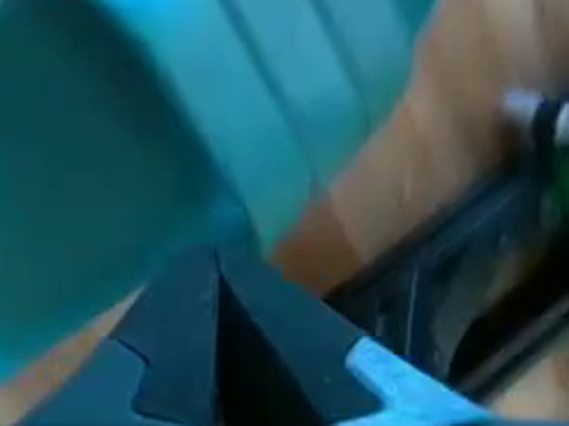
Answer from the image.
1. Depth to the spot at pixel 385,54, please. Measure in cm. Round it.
Roughly 21 cm from the viewpoint.
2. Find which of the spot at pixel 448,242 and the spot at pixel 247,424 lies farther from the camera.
I think the spot at pixel 448,242.
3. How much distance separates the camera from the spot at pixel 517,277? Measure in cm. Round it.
Close to 32 cm.
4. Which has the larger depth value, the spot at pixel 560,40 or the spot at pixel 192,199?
That's the spot at pixel 560,40.
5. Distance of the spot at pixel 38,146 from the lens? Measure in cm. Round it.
Depth: 20 cm.
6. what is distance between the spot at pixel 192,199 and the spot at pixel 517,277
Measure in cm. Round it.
15 cm
